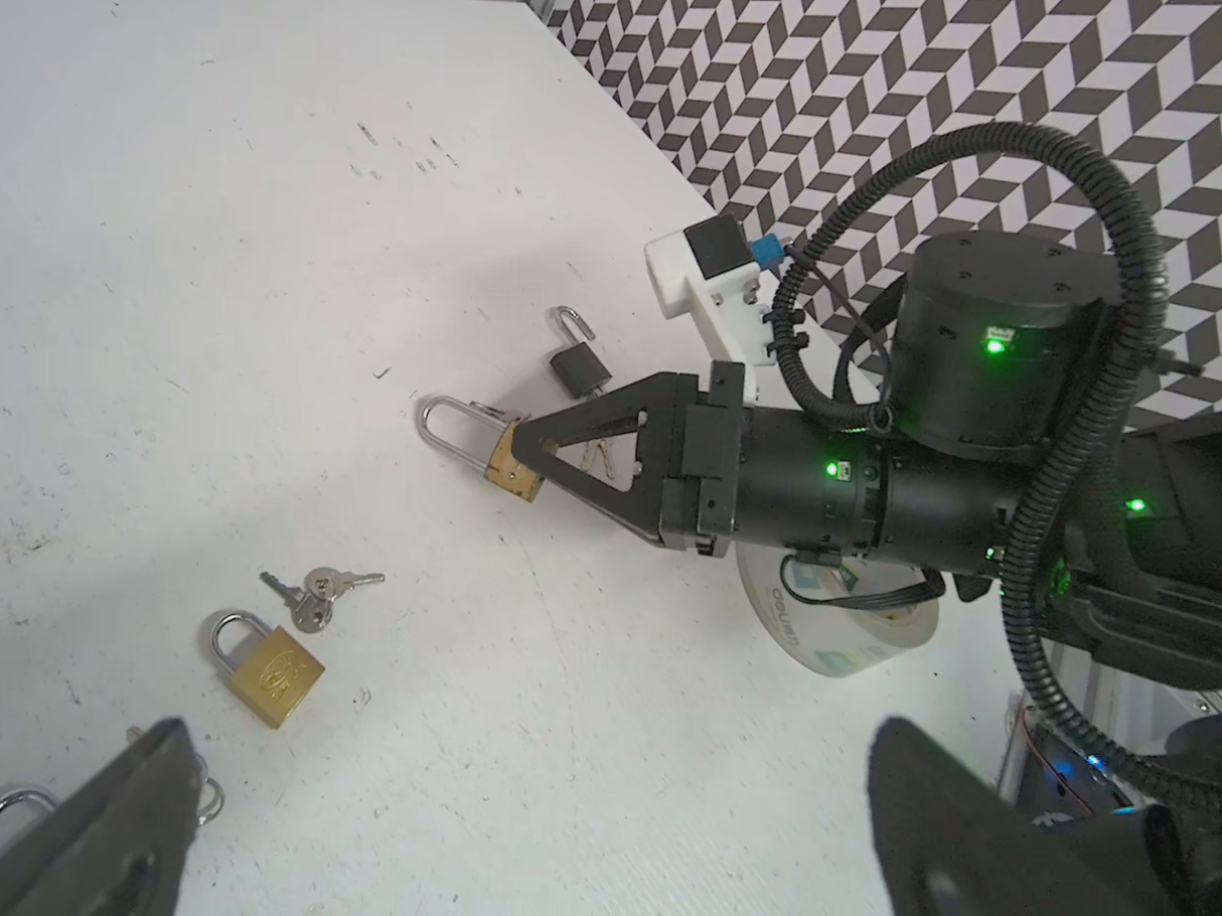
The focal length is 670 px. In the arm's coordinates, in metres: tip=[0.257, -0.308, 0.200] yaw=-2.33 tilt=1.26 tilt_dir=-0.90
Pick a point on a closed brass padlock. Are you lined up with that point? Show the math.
Closed brass padlock: pixel (277, 676)
Spot straight below the gripper: below the picture
Offset right in the picture ≈ -0.018 m
Offset up in the picture ≈ 0.067 m
Picture right, in the arm's axes = (cos(yaw), sin(yaw)) = (cos(-2.33), sin(-2.33)) = (-0.688, -0.725)
Picture up, in the arm's axes = (-sin(yaw), cos(yaw)) = (0.725, -0.688)
Move = offset right × picture right + offset up × picture up = -0.018 × (-0.688, -0.725) + 0.067 × (0.725, -0.688) = (0.061, -0.033) m
Goal = tip + move = (0.257, -0.308) + (0.061, -0.033) = (0.318, -0.341) m
Distance to move = √(0.061² + (-0.033)²) = 0.069 m
Lined up (within 0.02 m)? 0.069 ≥ 0.02, so no
